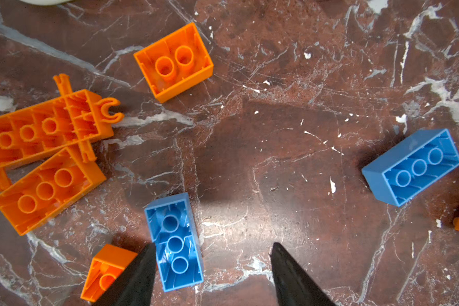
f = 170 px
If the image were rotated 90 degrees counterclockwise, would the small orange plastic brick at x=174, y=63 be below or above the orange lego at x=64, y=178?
above
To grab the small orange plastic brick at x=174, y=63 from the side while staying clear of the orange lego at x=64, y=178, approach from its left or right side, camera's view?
right
